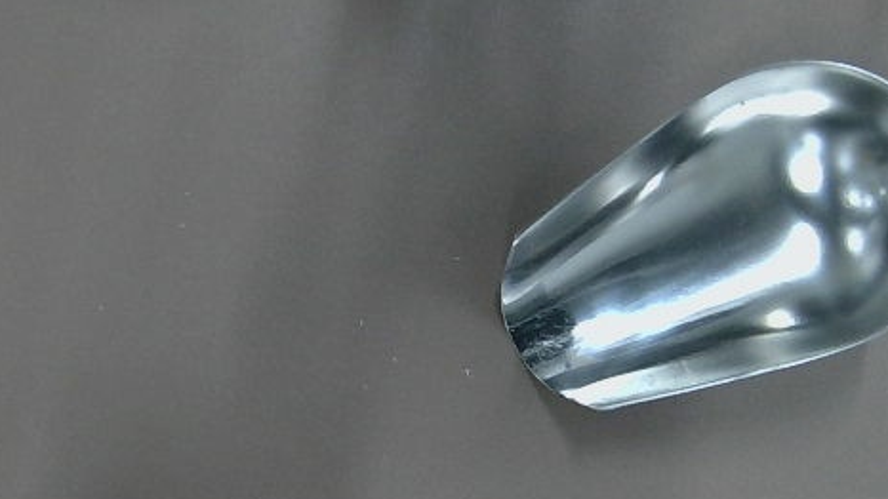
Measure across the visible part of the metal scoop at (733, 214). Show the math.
True size ≈ 9.6 cm
Edges: (703, 98), (773, 369)
Apparent size = √((773 - 703)² + (369 - 98)²) = 280 px
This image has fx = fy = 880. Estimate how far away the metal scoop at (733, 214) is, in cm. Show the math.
Distance = focal length × true size / apparent size = 880 × 9.6 / 280 = 30.2 cm
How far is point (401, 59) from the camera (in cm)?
33.5
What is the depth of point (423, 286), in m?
0.328
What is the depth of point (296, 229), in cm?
33.2
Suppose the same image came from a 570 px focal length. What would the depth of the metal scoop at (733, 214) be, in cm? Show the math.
Distance = focal length × true size / apparent size = 570 × 9.6 / 280 = 19.5 cm
